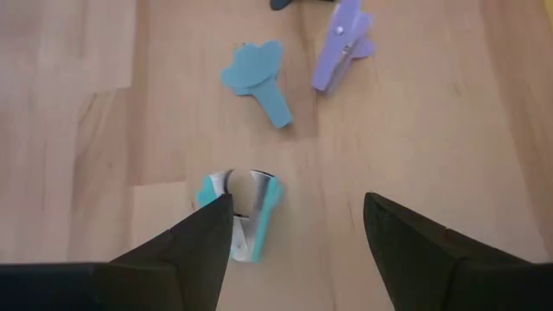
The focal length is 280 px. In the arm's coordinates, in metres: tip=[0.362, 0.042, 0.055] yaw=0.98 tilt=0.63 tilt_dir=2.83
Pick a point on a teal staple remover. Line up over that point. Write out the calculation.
Teal staple remover: at (251, 225)
Where the gripper would land: (312, 213)
Offset right in the image: about -0.035 m
Offset up in the image: about -0.007 m
Image right, in the arm's axes = (cos(yaw), sin(yaw)) = (cos(0.98), sin(0.98)) = (0.557, 0.830)
Image up, in the arm's axes = (-sin(yaw), cos(yaw)) = (-0.830, 0.557)
Move = offset right * image right + offset up * image up = -0.035 * (0.557, 0.830) + (-0.007) * (-0.830, 0.557) = (-0.014, -0.033) m
Target = tip + move = (0.362, 0.042) + (-0.014, -0.033) = (0.348, 0.009) m
Distance to move = sqrt((-0.014)^2 + (-0.033)^2) = 0.036 m
Already lined up (within 0.02 m)? 0.036 >= 0.02, so no
